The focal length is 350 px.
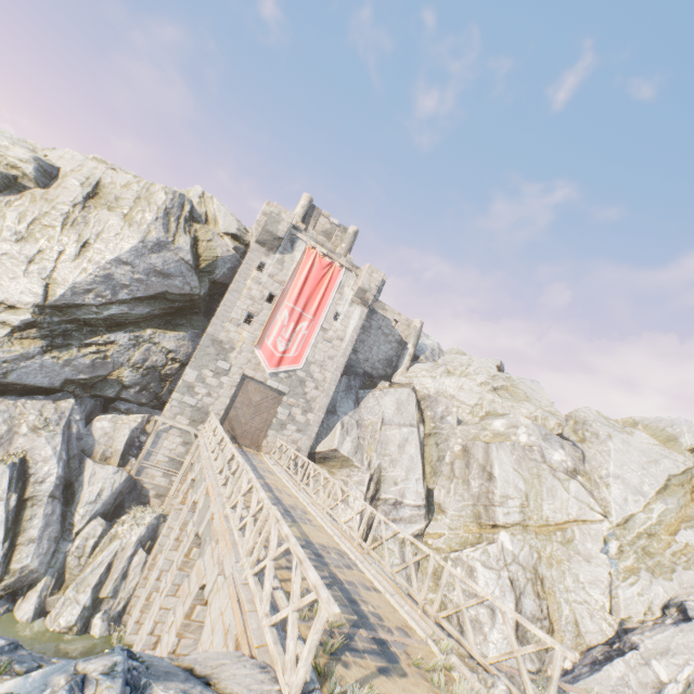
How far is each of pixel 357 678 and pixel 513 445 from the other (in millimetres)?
21260

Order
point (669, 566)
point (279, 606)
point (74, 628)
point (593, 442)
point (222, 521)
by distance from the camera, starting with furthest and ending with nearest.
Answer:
point (593, 442)
point (669, 566)
point (74, 628)
point (222, 521)
point (279, 606)

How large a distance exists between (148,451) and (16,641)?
17.7 meters

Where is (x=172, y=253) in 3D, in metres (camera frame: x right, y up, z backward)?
(-10.35, 5.58, -20.64)

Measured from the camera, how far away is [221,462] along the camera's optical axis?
11.4 m

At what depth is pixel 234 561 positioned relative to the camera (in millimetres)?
6422

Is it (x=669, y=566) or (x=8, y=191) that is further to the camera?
(x=8, y=191)

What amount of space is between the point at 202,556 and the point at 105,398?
14789 millimetres

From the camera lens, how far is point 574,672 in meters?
14.1

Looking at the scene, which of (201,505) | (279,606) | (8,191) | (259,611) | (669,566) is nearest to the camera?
(259,611)

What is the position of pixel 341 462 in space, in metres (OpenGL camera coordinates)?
(-0.40, -7.76, -23.31)

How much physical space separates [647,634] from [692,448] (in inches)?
522

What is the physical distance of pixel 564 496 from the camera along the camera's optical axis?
20047mm

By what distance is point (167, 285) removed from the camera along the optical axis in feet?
67.5

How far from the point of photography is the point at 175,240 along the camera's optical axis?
20781mm

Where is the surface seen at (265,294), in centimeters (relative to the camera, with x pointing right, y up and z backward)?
(-523, 336, -2219)

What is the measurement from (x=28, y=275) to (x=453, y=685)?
22527 mm

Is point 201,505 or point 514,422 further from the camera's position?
point 514,422

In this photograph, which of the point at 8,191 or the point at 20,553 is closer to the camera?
the point at 20,553

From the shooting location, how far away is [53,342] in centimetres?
1742

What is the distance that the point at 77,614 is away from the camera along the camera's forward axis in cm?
1401

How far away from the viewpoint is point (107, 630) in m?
14.5

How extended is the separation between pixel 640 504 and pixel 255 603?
2253 centimetres
